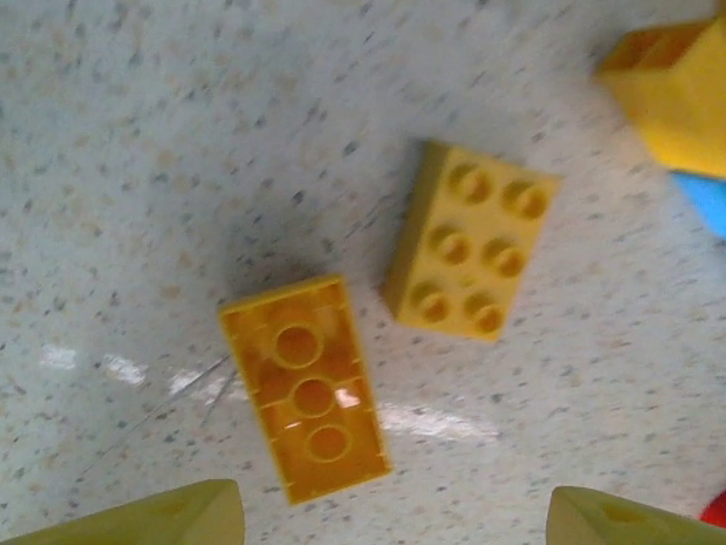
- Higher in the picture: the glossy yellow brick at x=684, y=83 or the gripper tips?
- the glossy yellow brick at x=684, y=83
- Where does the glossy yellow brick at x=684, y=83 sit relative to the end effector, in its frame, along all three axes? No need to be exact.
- right by 3 inches, up by 3 inches, forward by 3 inches
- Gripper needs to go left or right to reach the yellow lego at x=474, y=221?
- right
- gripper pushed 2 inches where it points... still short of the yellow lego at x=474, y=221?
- yes
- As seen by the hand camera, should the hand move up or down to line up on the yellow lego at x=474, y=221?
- up
